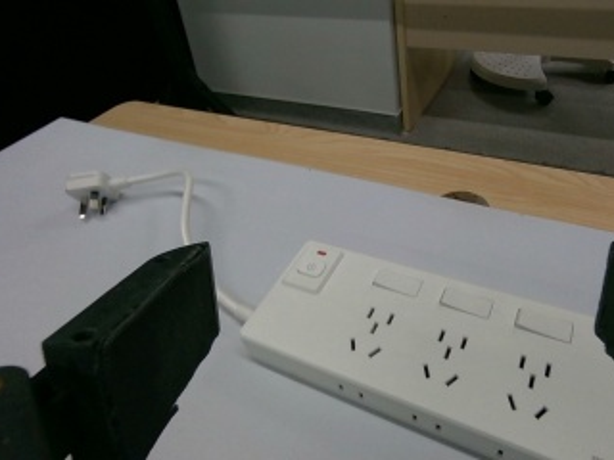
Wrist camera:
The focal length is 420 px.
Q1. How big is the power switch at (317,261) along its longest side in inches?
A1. 1.3

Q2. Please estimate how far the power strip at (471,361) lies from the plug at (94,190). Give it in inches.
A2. 14.4

